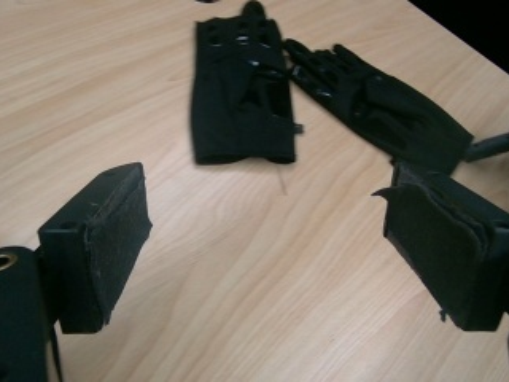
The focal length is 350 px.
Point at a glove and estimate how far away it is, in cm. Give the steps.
Pixel: (379, 107)
Edges: (284, 43), (458, 161)
Apparent span = √((458 − 284)² + (161 − 43)²) = 210 px
Actual span ≈ 21.3 cm
Distance = focal length × actual span ÷ apparent span = 350 × 21.3 ÷ 210 = 35.5 cm
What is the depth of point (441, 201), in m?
0.08
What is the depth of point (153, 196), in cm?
27.7
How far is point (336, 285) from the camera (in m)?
0.27
